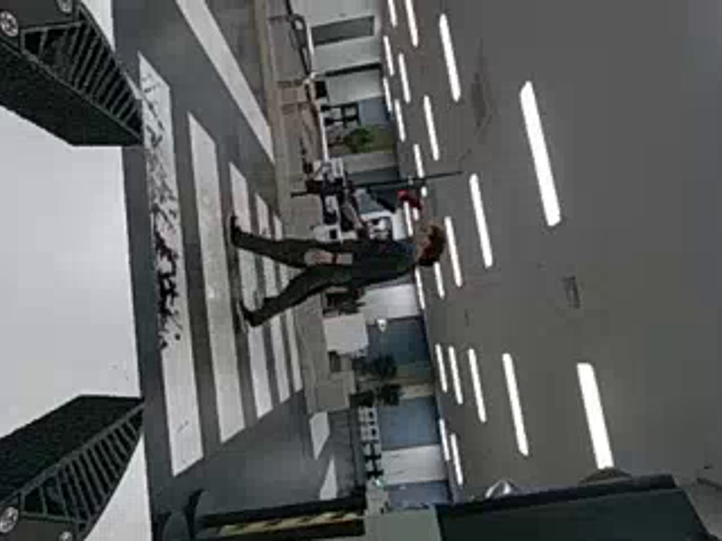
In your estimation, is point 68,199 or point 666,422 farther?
point 666,422

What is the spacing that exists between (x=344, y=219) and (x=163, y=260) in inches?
302.77

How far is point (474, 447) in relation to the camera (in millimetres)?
9320

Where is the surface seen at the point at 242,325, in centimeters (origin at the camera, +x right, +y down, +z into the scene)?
(-96.6, 44.8, 391.8)

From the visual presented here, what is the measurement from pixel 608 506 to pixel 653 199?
6.515 ft

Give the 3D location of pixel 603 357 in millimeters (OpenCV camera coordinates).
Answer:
(1786, 644, 3768)

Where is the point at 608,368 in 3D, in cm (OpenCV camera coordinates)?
(179.1, 71.7, 371.0)

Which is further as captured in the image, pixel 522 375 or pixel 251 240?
pixel 522 375

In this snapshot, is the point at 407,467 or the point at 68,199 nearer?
the point at 68,199

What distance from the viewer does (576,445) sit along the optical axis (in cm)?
454.6

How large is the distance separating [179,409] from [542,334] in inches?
147.16

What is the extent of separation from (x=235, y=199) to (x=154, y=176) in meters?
1.703

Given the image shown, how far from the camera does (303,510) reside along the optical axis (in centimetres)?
250.0

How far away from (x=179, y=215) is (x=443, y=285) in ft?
27.024

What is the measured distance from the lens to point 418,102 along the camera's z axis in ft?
34.196

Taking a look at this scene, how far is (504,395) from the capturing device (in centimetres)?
696.8

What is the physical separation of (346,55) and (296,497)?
12476 mm

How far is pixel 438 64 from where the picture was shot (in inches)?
317.85

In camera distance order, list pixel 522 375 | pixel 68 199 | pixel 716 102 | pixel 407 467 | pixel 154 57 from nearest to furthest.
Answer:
pixel 68 199 → pixel 716 102 → pixel 154 57 → pixel 522 375 → pixel 407 467

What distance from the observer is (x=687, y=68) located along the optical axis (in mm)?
2436

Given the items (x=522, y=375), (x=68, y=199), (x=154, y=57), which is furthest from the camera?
(x=522, y=375)

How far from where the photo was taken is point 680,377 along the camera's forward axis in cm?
285.6

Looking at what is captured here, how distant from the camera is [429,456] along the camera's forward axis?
14.714 m
